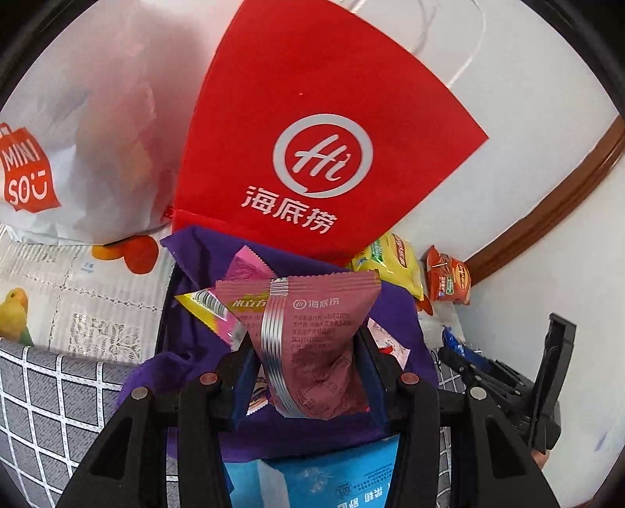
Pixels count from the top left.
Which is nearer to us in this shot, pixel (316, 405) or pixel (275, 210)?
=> Pixel (316, 405)
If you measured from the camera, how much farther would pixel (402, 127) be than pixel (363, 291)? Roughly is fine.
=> 53 mm
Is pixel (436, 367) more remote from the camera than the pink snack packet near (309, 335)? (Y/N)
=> Y
